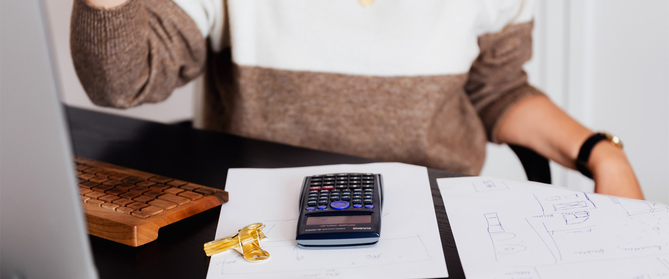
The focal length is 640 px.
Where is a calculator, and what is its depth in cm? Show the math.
Position in the image: (340, 210)
Opposite edges: (297, 229), (383, 193)
Size in the image = sqrt((383 - 297)^2 + (229 - 193)^2) = 93 px
Actual size: about 8.7 cm
Depth = focal length * actual size / size in the image = 640 * 8.7 / 93 = 59.9 cm
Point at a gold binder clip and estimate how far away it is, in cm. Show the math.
Position in the image: (241, 243)
Opposite edges: (205, 246), (266, 237)
Size in the image = sqrt((266 - 205)^2 + (246 - 237)^2) = 62 px
Actual size: about 5.5 cm
Depth = focal length * actual size / size in the image = 640 * 5.5 / 62 = 56.8 cm
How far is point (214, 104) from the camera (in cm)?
109.4
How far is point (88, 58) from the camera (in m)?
0.826
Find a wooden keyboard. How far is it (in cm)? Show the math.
Position in the image: (137, 201)
Opposite edges: (81, 196), (226, 201)
Size in the image = sqrt((226 - 81)^2 + (201 - 196)^2) = 145 px
Actual size: about 14.4 cm
Depth = focal length * actual size / size in the image = 640 * 14.4 / 145 = 63.6 cm
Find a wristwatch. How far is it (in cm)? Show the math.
Position in the image: (588, 150)
Opposite edges: (576, 168), (610, 134)
Size in the image = sqrt((610 - 576)^2 + (168 - 134)^2) = 48 px
Actual size: about 6.6 cm
Depth = focal length * actual size / size in the image = 640 * 6.6 / 48 = 88.0 cm
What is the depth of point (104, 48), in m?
0.811
